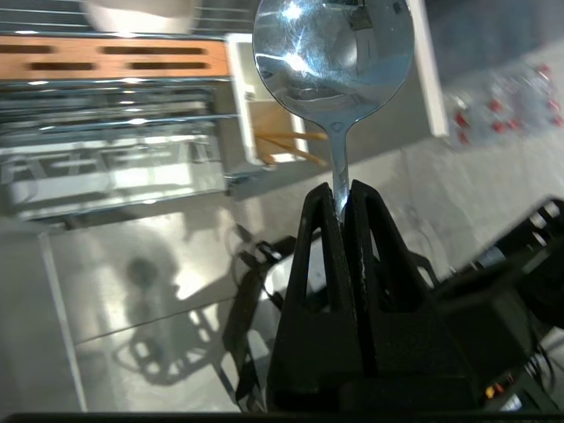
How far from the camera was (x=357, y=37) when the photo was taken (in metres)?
0.12

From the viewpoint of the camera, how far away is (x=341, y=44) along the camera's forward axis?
0.12 metres

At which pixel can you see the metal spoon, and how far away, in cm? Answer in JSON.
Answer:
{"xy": [333, 65], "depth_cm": 11.8}

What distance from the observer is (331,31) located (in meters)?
0.12

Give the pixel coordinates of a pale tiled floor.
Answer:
(151,265)

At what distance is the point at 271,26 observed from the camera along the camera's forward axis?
117 mm

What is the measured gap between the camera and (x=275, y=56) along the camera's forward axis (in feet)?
0.39

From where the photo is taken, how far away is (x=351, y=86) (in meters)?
0.12

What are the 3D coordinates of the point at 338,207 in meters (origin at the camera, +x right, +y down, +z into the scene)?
(0.017, -0.001, 0.113)

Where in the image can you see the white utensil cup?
[245,100]

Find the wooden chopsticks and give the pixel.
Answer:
(286, 147)

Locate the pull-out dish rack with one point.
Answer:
(105, 118)

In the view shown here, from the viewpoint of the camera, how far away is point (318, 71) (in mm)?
118

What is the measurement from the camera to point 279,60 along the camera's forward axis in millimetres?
118
